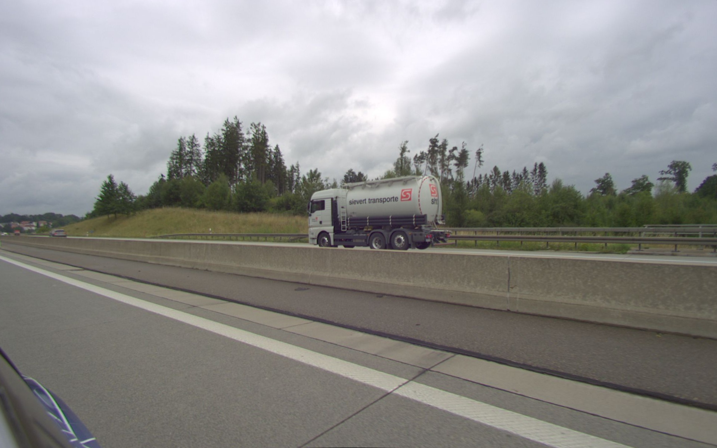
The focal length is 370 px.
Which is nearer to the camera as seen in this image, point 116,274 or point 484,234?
point 116,274

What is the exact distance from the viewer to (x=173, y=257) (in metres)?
14.2

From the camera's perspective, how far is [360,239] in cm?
2010

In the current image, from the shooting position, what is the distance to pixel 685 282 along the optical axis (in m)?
4.82

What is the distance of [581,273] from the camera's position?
555 centimetres

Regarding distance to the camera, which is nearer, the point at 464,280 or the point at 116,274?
the point at 464,280

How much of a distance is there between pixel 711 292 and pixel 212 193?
269ft

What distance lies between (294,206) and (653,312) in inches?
2427

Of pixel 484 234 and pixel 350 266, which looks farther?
pixel 484 234

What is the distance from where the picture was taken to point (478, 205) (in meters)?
17.6

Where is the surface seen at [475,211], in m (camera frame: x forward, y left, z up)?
(17.54, -5.77, 0.49)

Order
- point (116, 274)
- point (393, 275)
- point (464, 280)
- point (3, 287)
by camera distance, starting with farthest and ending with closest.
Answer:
point (116, 274), point (3, 287), point (393, 275), point (464, 280)

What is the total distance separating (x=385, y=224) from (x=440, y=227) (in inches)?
113

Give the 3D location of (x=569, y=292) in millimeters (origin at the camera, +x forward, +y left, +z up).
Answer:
(5613, -3258, -1015)

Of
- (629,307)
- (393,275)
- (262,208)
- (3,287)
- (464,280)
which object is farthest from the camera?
(262,208)

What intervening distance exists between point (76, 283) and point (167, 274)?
2.38m

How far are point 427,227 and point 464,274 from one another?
37.9 ft

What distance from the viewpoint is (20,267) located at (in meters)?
15.3

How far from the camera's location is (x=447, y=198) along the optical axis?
1676cm

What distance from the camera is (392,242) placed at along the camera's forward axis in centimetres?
1873

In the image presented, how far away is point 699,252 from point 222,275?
1970 centimetres

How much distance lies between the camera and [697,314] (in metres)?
4.69

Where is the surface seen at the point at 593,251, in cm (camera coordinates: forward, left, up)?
(1835, -1188, -135)
